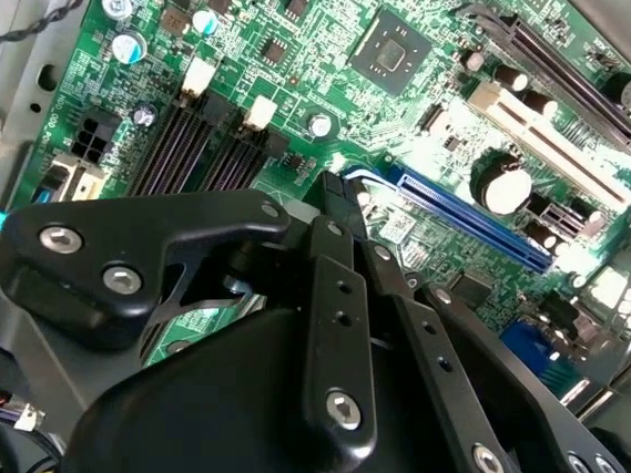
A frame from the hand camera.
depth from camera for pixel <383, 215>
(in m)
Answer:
~0.174 m
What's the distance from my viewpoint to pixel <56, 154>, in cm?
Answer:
~13.7 cm
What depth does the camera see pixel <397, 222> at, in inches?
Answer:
~7.0 in
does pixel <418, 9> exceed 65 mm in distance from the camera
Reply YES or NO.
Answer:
YES
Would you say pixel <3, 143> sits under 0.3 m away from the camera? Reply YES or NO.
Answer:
YES
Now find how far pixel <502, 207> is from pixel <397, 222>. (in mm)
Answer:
~42 mm
